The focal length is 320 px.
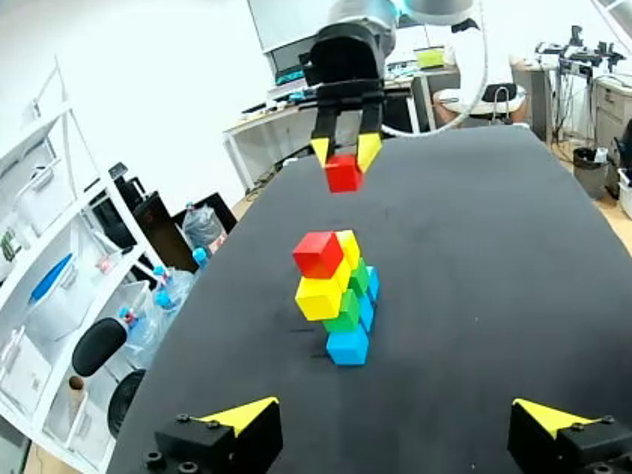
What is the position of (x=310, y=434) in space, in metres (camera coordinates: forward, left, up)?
(0.248, 0.013, -0.176)

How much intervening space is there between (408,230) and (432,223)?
38 millimetres

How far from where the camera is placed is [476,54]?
1.705 metres

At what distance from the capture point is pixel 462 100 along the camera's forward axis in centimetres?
196.5

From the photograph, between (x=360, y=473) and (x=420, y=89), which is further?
(x=420, y=89)

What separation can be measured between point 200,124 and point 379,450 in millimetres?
2966

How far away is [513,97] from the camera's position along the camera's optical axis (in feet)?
5.789

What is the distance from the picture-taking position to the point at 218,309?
1.522ft

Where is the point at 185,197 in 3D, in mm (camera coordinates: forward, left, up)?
(2576, 1135, 363)

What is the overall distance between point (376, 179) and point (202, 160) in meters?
2.472

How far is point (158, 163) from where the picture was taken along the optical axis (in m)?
2.330

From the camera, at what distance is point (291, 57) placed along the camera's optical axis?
10.601 feet

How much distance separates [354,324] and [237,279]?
0.282 metres

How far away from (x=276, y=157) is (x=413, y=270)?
3477mm

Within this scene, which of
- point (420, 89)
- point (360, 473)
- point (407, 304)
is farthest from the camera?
point (420, 89)

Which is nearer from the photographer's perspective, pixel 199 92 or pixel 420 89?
pixel 420 89

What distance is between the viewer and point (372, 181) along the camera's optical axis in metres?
0.633

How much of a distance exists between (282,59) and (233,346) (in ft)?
11.923

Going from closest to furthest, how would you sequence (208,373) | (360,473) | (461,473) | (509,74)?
(461,473)
(360,473)
(208,373)
(509,74)

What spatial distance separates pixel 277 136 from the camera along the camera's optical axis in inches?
140.07

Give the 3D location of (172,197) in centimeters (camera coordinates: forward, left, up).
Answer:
(245.3, 121.2, 35.7)

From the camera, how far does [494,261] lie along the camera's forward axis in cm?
33.6

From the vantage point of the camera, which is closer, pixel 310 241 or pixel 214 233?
pixel 310 241
